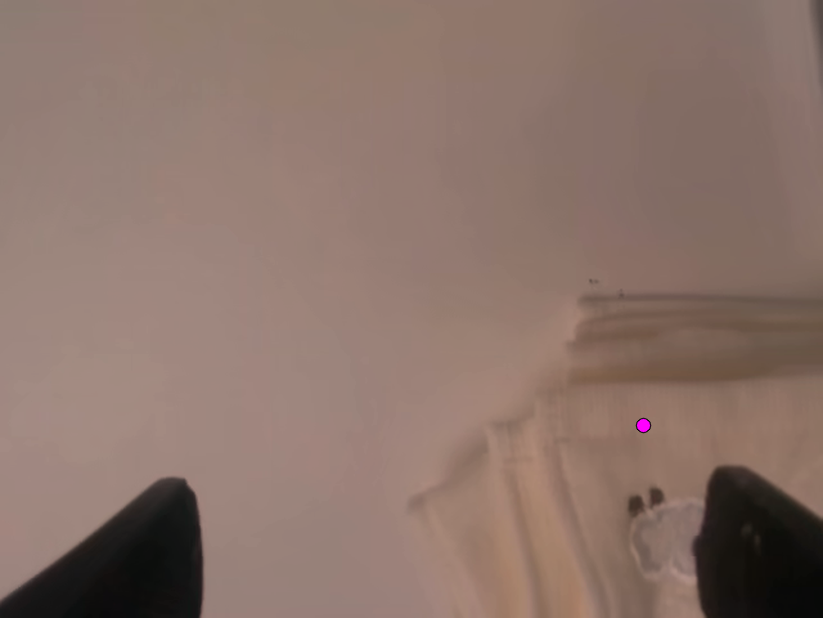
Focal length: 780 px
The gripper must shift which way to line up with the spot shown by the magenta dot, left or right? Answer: right
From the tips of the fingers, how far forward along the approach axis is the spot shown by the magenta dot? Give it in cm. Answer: about 8.6 cm
